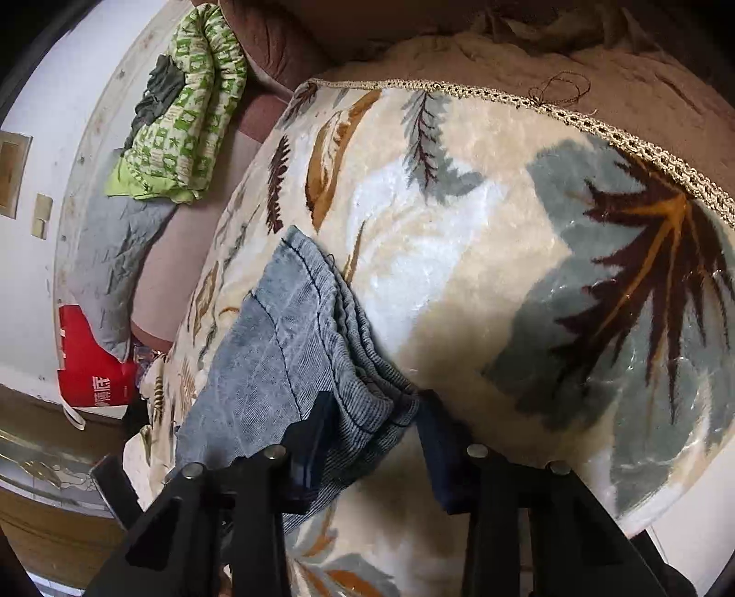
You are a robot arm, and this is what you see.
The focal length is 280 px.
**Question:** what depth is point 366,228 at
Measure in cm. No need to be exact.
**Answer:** 17 centimetres.

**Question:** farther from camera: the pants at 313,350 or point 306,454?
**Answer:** The pants at 313,350.

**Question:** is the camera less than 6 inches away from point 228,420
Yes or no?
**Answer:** No.

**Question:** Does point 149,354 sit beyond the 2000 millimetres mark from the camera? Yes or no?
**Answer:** No.

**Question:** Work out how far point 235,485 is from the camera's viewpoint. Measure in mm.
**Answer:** 64 millimetres.

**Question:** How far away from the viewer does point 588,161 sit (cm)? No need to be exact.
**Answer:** 8 centimetres.

